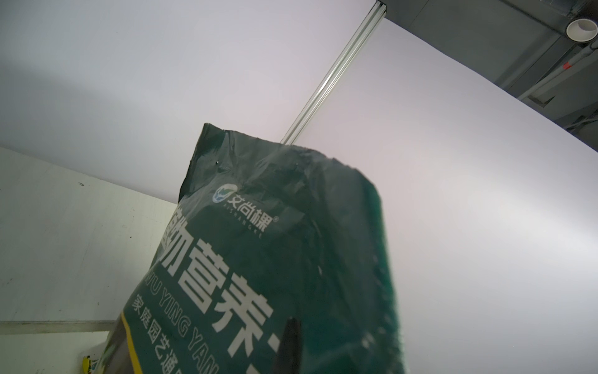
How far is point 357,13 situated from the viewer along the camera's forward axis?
0.56 metres

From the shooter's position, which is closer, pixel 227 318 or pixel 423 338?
pixel 227 318

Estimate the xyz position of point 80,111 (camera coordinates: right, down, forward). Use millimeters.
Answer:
(-404, -152, 389)

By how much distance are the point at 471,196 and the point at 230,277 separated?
2.162 feet

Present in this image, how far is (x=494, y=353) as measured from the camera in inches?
21.77

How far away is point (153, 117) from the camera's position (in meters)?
0.46

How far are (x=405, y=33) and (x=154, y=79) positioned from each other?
645 millimetres

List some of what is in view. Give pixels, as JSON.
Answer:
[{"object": "bag", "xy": [274, 259]}]

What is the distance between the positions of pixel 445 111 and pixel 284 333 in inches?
26.85

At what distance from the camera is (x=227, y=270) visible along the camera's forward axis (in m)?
0.12

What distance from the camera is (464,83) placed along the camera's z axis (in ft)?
1.79

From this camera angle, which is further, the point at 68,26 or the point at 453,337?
the point at 453,337

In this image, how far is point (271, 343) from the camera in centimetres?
9.0

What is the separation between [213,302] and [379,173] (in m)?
0.61

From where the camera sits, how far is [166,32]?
37.2 cm

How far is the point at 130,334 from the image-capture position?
128mm

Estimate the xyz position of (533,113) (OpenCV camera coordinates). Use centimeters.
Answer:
(56.5, -19.1, 50.4)

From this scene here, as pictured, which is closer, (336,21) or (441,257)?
(336,21)
